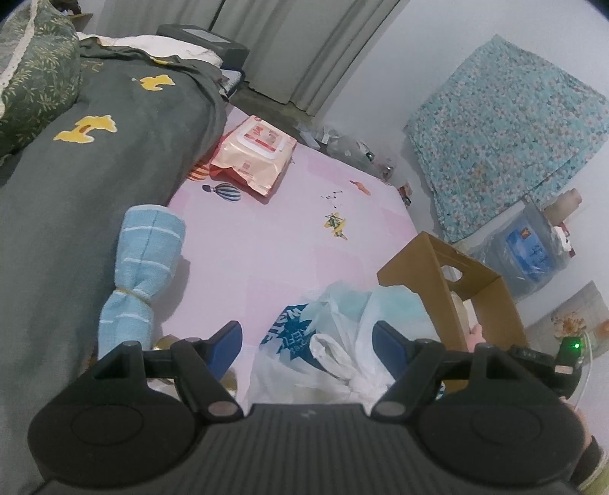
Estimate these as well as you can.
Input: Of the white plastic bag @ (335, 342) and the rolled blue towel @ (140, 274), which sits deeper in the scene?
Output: white plastic bag
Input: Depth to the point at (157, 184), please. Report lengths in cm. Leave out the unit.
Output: 28.2
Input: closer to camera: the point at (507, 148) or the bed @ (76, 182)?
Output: bed @ (76, 182)
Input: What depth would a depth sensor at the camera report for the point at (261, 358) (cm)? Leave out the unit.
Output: 26.6
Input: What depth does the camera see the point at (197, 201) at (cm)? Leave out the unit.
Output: 36.0
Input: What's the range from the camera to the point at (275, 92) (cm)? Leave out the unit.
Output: 194.8
